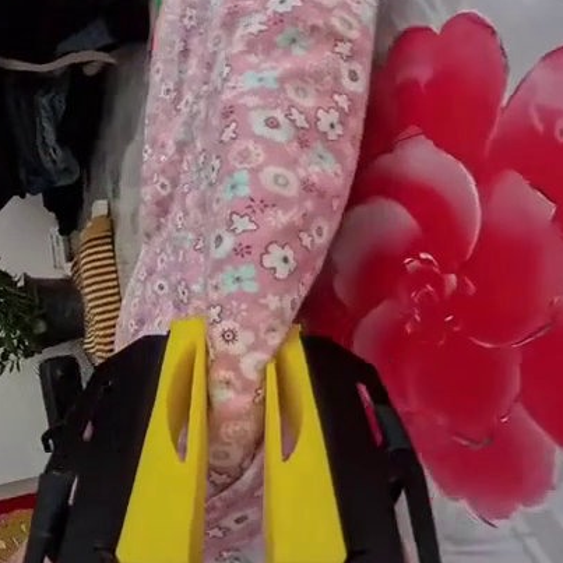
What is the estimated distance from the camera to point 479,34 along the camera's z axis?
102 mm

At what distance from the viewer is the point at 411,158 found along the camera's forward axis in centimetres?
12.9

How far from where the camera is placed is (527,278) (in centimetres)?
10.2

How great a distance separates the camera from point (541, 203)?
96 mm

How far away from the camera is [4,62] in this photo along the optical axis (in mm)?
351

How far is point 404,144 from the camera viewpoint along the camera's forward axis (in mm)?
131

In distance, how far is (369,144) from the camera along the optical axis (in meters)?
0.143

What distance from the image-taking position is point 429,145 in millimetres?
123

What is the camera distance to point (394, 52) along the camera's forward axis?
0.422ft
